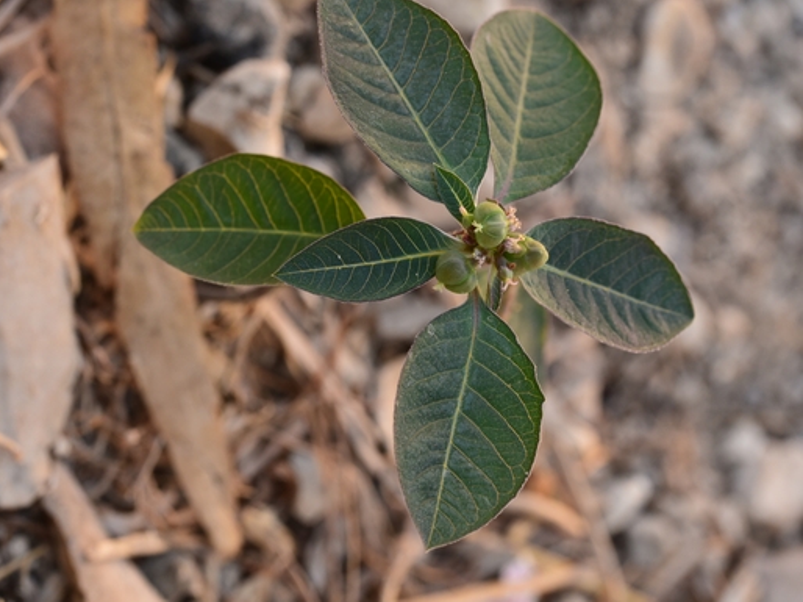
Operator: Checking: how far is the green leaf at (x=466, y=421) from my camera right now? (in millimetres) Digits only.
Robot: 185
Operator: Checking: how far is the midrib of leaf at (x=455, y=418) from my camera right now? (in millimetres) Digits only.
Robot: 185
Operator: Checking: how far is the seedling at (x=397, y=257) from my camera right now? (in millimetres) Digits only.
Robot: 186
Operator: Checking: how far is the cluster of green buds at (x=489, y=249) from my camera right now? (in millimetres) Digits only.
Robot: 187
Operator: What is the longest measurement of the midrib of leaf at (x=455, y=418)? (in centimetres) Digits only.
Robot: 3.7
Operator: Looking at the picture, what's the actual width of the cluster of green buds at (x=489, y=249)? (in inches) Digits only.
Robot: 0.6
